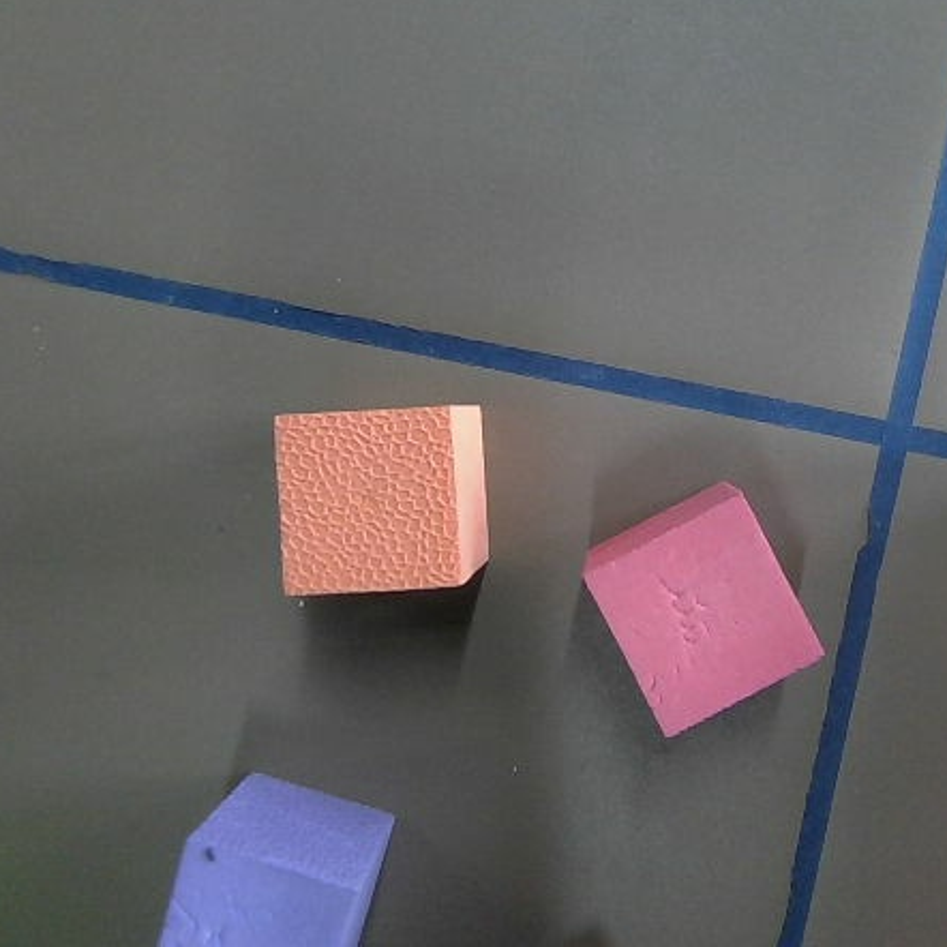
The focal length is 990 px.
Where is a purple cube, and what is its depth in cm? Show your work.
Pixel: (281, 866)
Edges: (185, 852), (366, 905)
Size in the image = sqrt((366 - 185)^2 + (905 - 852)^2) = 189 px
Physical size: about 6.3 cm
Distance = focal length * physical size / size in the image = 990 * 6.3 / 189 = 33.0 cm
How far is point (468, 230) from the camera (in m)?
0.38
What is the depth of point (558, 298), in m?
0.38
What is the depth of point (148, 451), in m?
0.39
